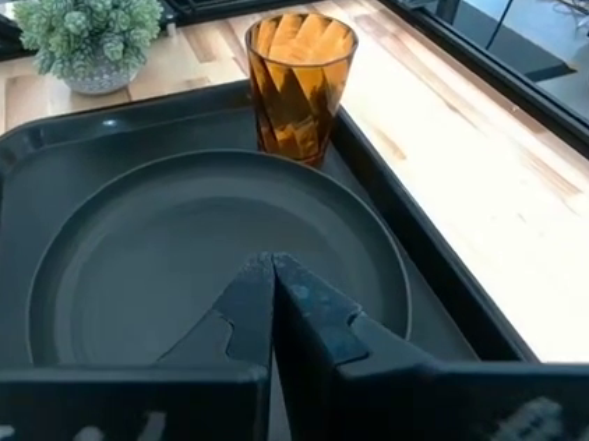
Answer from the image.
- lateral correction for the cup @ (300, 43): right
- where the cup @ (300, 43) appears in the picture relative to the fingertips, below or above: above
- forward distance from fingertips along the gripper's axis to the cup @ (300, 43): 33.2 centimetres
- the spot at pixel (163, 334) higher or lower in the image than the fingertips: lower
